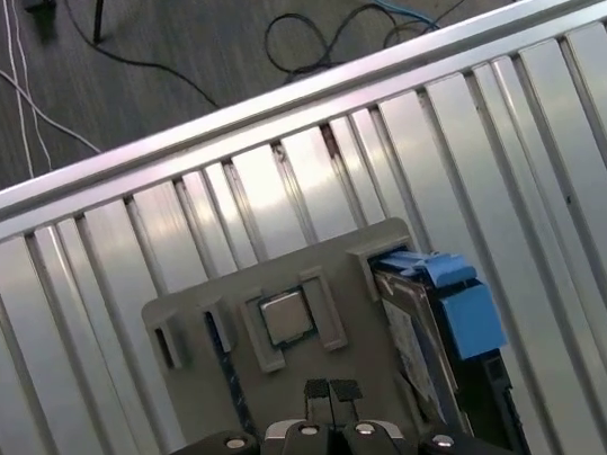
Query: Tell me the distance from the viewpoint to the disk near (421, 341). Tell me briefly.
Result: About 22.0 centimeters from the camera.
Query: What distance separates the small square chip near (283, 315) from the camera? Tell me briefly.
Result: It's roughly 32.1 centimeters from the lens.
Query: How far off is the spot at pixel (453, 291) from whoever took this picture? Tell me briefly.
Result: Maybe 18.3 centimeters.
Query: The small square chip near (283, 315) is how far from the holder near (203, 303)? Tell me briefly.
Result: Somewhere around 5.8 centimeters.
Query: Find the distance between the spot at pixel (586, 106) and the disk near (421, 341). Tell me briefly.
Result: 26.0 centimeters
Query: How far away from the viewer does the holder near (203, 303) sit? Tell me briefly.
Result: Roughly 32.0 centimeters.
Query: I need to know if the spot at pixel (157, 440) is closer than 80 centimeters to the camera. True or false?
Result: True
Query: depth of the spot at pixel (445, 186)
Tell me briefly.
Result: The camera is 34.5 centimeters from the spot at pixel (445, 186).
